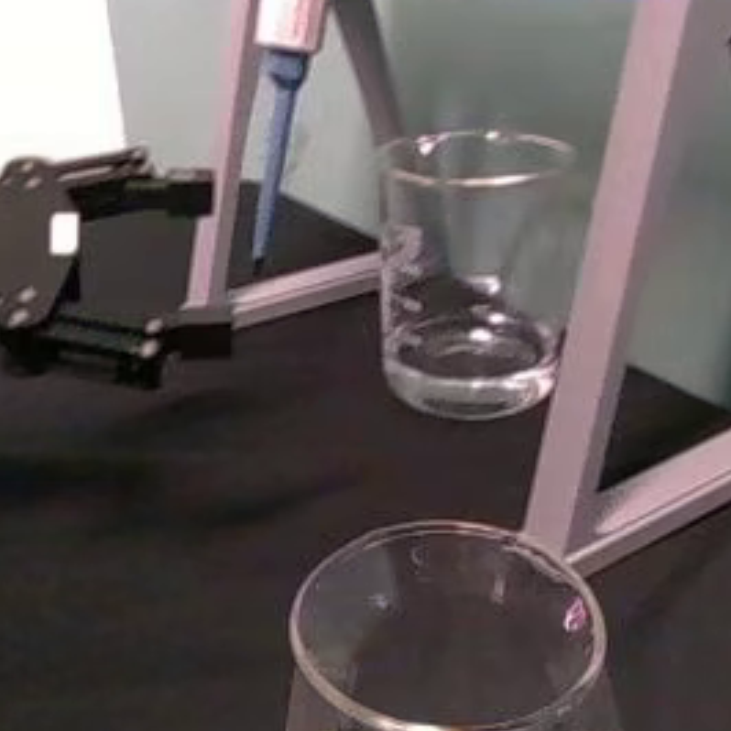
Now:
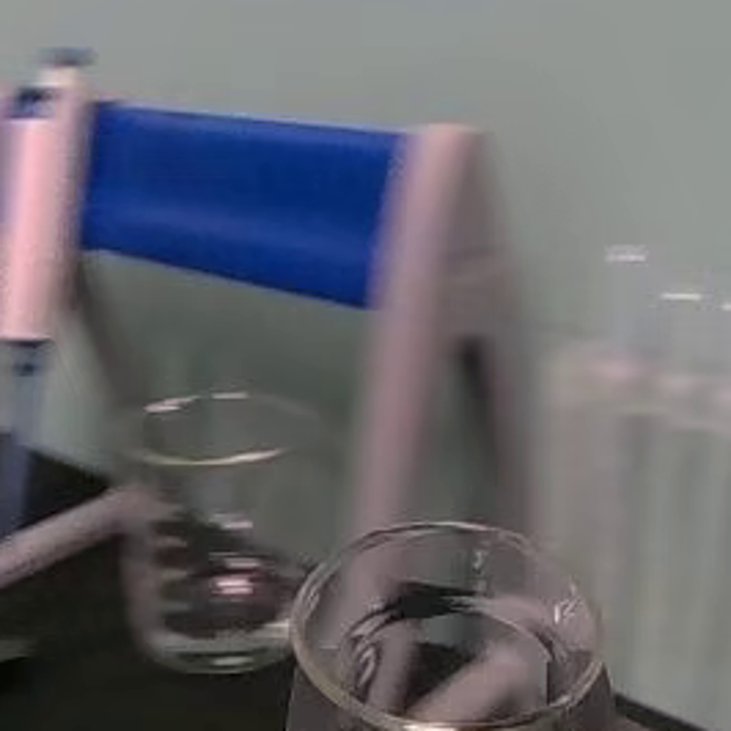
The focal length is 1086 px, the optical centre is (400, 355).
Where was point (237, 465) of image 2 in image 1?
[487, 194]
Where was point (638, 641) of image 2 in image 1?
out of view
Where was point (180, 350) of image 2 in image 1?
[458, 100]
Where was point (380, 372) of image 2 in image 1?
[640, 54]
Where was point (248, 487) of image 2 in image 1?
[500, 217]
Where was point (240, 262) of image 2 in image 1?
out of view
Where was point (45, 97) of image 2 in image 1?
out of view
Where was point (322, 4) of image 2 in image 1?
out of view
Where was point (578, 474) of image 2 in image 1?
out of view
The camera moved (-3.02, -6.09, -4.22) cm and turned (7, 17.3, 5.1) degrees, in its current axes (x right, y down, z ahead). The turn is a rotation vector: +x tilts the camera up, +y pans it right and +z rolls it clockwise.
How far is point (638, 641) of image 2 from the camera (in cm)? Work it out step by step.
Same point in image 1: out of view, so can't triangulate
Depth ≈ 50.0 cm
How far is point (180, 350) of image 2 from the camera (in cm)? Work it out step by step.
Same point in image 1: (458, 100)
Lens distortion: small
Corrected for the turn = (458, 100) rotated by (-7, -17.3, -5.1) degrees = (109, 242)
Disparity in y = 242 - 350 = -108 px
Pixels from centre = 242 - 355 = -113 px
Depth = (focal length × move down - pixels from centre × move ahead) / disparity = (1086 × (-6.09) - (-113) × (-4.22)) / (-108) = (-6613.74 - 476.86) / (-108) = -7090.6 / (-108) = 65.7 cm
